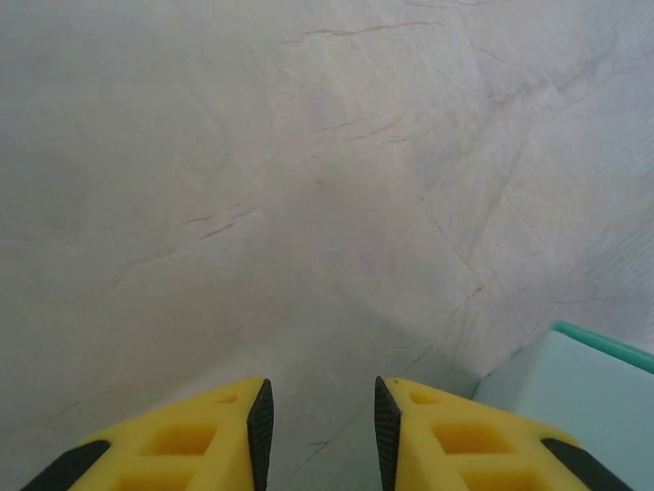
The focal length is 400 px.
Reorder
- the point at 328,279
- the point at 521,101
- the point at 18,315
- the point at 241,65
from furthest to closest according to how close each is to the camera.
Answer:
the point at 521,101 → the point at 328,279 → the point at 241,65 → the point at 18,315

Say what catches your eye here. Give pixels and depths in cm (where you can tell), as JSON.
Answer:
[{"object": "paper box", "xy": [582, 409]}, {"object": "bare marbled table", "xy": [307, 153], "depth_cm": 11.7}]

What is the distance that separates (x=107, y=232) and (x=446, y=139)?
0.405ft

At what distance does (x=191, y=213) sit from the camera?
98 millimetres

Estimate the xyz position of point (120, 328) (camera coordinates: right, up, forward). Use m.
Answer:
(-0.046, -0.019, 0.091)

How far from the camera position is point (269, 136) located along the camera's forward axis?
10.9 centimetres

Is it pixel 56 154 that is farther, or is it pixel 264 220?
pixel 264 220

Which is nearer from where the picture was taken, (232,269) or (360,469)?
(232,269)

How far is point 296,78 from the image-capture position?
0.113 metres

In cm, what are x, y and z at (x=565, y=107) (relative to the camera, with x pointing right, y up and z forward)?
(13.2, 7.5, 21.5)

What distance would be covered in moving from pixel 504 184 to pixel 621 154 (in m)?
0.156

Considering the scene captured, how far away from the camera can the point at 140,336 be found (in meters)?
0.094

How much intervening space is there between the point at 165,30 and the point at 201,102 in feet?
0.056

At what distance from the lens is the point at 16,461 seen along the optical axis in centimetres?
8.1

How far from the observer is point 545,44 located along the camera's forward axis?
19.6 centimetres

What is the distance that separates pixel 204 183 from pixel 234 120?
1.8 centimetres

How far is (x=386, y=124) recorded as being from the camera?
13.6 cm

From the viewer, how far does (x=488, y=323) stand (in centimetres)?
18.7
